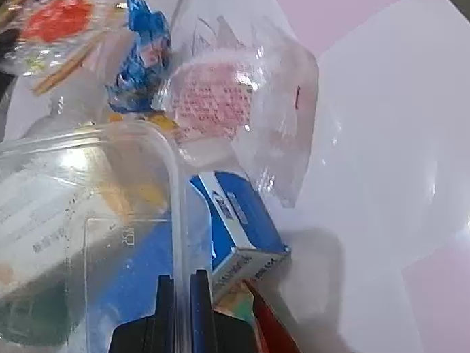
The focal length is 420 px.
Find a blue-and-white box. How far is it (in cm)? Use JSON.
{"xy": [249, 247], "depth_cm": 15.7}
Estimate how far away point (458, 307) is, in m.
0.111
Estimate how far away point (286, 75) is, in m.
0.168
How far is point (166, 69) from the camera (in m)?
0.263
